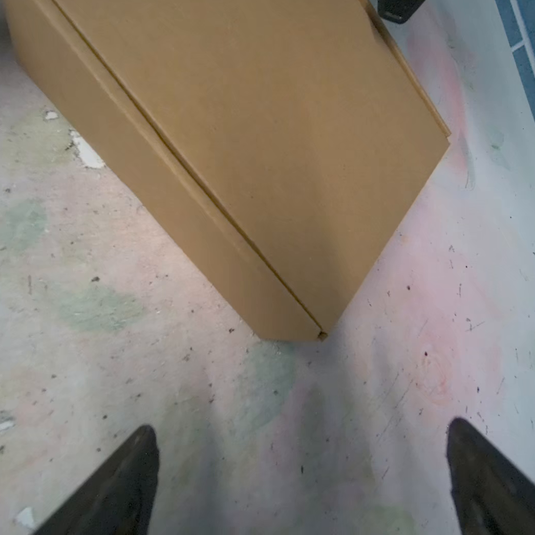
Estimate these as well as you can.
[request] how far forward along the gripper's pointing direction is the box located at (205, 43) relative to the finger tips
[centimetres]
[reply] 8.9 cm.
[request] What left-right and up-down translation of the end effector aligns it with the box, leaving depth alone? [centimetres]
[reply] Left by 3.3 cm and up by 9.2 cm.
